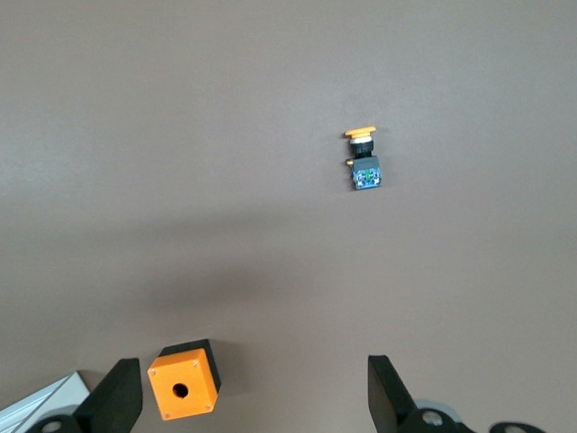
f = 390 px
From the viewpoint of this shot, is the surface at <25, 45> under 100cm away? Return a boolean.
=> True
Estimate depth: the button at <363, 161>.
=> 49.6cm
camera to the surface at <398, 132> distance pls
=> 51.6cm
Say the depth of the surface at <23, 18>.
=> 50.4cm
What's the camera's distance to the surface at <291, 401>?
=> 57.4cm
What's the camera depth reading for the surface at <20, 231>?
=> 54.5cm
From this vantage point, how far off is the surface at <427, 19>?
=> 49.5cm
